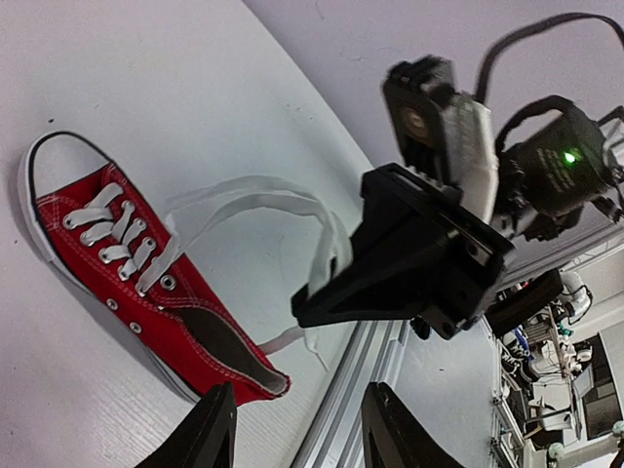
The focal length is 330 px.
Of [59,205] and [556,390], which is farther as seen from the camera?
[556,390]

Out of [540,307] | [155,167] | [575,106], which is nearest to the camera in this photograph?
[575,106]

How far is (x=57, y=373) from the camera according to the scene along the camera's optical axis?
0.523 feet

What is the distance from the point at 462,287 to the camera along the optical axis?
16.2 cm

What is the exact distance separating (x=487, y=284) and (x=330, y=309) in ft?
0.272

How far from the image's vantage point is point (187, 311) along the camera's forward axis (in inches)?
7.97

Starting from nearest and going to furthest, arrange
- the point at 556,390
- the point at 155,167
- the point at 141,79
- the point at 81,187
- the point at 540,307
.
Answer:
the point at 81,187 → the point at 155,167 → the point at 141,79 → the point at 540,307 → the point at 556,390

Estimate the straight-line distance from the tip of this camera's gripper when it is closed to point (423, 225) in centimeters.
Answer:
10.1

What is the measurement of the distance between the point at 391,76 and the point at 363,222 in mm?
76

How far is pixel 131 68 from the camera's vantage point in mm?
314

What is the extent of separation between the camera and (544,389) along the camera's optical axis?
2.229 metres

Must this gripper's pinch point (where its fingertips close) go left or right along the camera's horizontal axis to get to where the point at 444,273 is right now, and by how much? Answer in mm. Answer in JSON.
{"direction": "right", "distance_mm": 76}

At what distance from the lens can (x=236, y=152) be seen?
0.388 meters

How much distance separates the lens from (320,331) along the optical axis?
0.360 meters

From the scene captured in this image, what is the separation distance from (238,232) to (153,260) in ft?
0.463

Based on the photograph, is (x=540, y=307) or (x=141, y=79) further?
(x=540, y=307)

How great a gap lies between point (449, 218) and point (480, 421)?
0.636 m

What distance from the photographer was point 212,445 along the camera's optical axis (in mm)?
69

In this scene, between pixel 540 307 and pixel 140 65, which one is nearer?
pixel 140 65

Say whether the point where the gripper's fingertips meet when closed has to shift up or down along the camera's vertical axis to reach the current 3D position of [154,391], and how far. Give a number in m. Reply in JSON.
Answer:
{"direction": "down", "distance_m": 0.066}

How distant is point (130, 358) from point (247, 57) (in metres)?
0.498

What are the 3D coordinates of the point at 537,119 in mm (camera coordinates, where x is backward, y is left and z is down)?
(-524, -466, -216)

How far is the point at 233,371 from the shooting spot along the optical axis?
7.61 inches

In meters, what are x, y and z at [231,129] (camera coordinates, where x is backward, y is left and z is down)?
(-0.401, 0.091, -0.125)

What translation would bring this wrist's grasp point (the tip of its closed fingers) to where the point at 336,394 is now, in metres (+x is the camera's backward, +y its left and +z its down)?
(-0.227, -0.035, 0.124)

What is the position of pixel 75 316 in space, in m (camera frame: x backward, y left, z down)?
(-0.186, 0.157, 0.061)

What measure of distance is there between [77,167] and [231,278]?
17.0 centimetres
